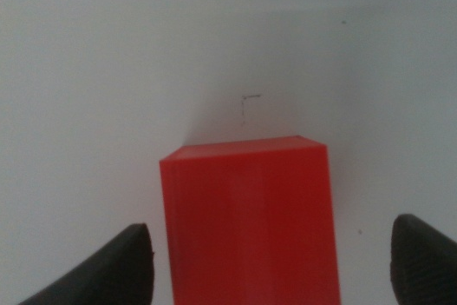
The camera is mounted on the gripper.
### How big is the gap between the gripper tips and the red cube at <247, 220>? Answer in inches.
0.5 inches away.

